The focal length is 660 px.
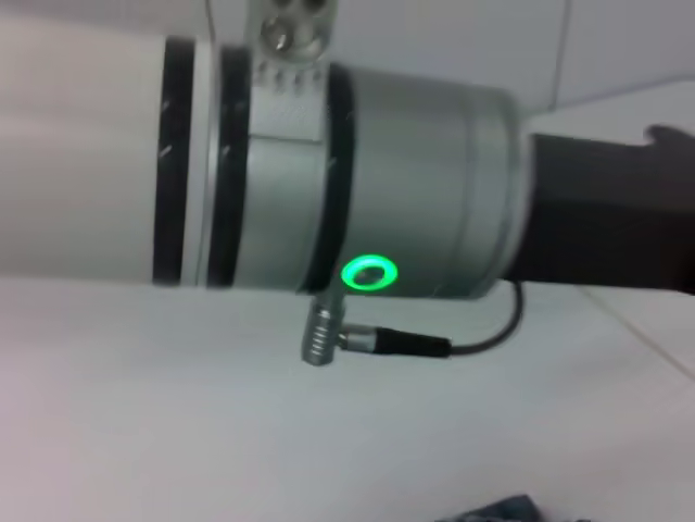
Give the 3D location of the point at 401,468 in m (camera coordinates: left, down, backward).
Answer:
(-0.028, 0.119, -0.382)

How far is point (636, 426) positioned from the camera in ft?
1.308

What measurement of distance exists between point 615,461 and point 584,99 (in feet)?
1.716

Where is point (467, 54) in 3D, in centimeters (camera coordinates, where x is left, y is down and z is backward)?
(-12.0, -21.7, -69.4)

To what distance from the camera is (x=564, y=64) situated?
2.440ft

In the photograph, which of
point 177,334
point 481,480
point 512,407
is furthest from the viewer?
point 177,334

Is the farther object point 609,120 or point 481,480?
point 609,120

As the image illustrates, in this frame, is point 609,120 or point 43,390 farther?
point 609,120

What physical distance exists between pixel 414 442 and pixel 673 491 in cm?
14.3

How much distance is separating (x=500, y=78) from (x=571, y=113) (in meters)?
0.105

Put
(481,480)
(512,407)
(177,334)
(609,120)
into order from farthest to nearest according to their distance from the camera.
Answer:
(609,120)
(177,334)
(512,407)
(481,480)

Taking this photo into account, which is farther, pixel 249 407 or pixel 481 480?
pixel 249 407

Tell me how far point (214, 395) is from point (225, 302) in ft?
0.326

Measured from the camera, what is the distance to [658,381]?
1.402 feet

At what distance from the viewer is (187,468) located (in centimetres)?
39.0

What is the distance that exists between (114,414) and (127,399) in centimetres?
1.4

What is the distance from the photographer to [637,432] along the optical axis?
15.57 inches

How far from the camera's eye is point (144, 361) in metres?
0.467

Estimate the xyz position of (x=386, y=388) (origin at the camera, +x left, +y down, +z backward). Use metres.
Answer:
(-0.021, 0.084, -0.433)

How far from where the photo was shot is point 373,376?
17.45 inches

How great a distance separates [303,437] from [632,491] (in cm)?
18.9

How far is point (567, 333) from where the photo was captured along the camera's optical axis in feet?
1.539

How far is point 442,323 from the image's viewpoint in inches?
19.05
